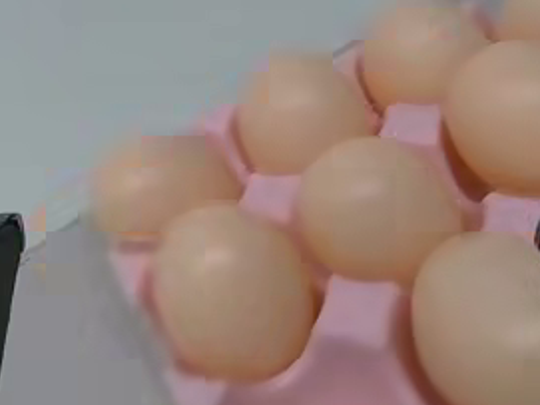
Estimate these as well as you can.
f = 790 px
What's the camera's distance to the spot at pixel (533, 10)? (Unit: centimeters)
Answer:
25.6 cm
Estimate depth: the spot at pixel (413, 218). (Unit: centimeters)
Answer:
20.1 cm
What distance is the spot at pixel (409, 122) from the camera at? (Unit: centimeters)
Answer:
23.0 cm
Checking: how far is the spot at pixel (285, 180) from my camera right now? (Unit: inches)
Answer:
8.6 in
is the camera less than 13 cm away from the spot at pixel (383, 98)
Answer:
no
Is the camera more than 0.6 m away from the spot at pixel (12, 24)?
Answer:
no
